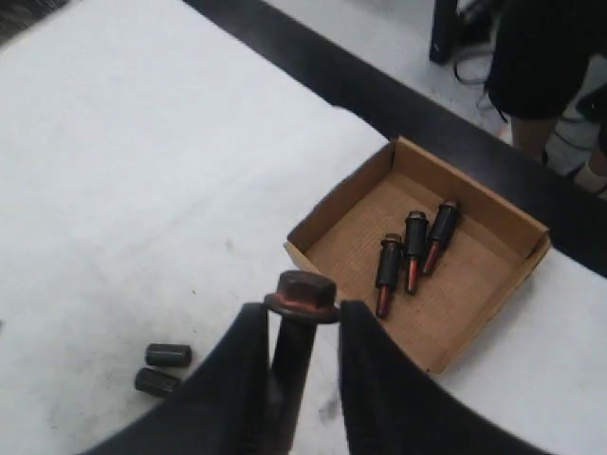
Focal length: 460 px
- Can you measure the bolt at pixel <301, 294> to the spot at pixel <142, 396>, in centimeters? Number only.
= 32.3
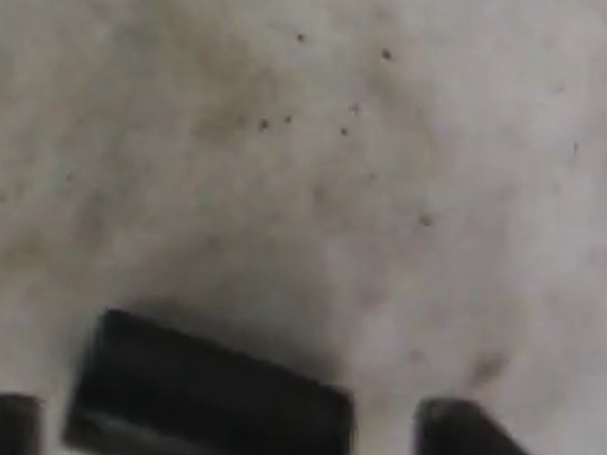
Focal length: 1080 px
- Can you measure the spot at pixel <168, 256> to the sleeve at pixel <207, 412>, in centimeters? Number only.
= 2.2
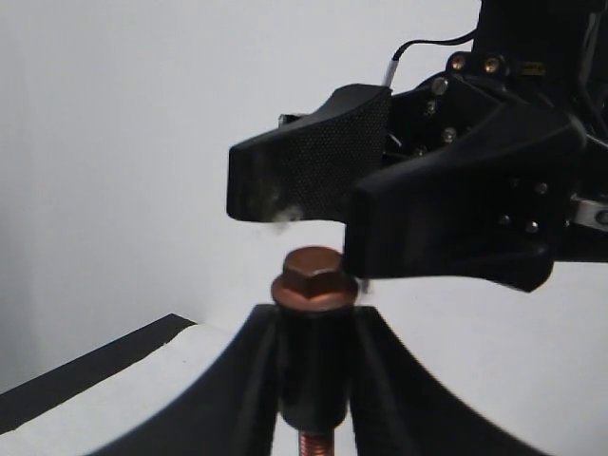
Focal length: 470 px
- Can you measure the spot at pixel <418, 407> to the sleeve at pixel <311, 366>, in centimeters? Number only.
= 3.6
